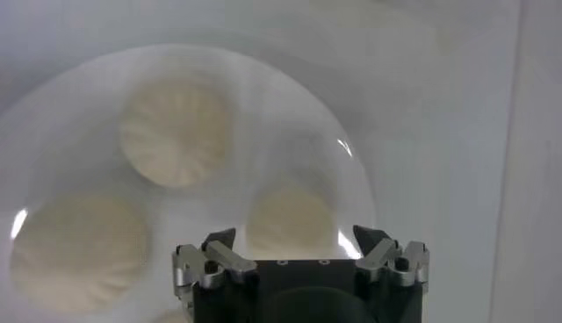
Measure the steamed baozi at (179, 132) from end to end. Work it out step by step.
Actual size ≈ 8.4 cm
Edges: (120, 139), (231, 126)
Apparent size = √((231 − 120)² + (139 − 126)²) = 112 px
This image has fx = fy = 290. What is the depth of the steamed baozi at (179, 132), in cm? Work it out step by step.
Distance from the camera = focal length × actual size / apparent size = 290 × 8.4 / 112 = 21.8 cm
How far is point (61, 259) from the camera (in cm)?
20.5
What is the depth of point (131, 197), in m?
0.220
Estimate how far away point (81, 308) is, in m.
0.210
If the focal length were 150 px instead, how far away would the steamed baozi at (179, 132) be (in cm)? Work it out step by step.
Distance from the camera = focal length × actual size / apparent size = 150 × 8.4 / 112 = 11.2 cm
